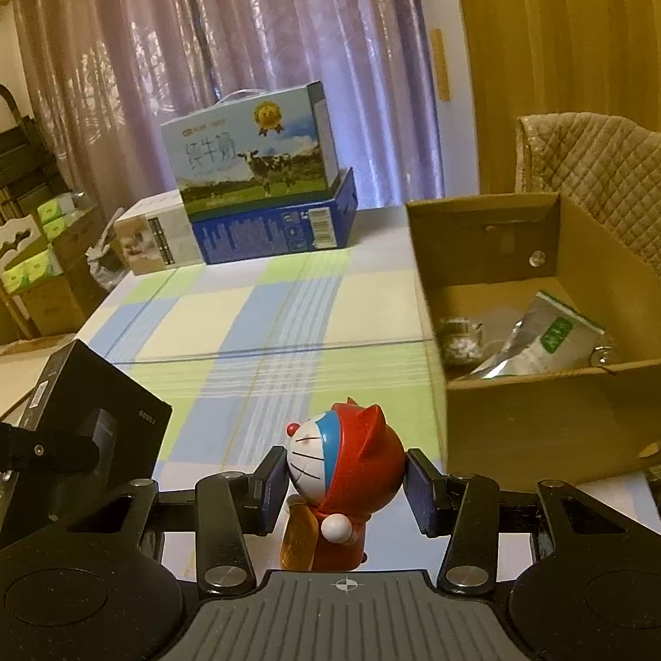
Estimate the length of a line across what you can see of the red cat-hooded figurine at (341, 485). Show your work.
Real span ≈ 3.4 cm
Edges: (293, 483), (398, 488)
Span in pixels = √((398 − 293)² + (488 − 483)²) = 105 px
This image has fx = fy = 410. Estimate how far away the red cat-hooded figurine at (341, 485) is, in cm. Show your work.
Depth = focal length × real span / span in pixels = 410 × 3.4 / 105 = 13.3 cm
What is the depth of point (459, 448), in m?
0.267
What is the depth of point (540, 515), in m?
0.076
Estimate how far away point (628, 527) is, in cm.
6.1
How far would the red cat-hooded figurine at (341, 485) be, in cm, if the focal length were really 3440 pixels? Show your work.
Depth = focal length × real span / span in pixels = 3440 × 3.4 / 105 = 111.4 cm
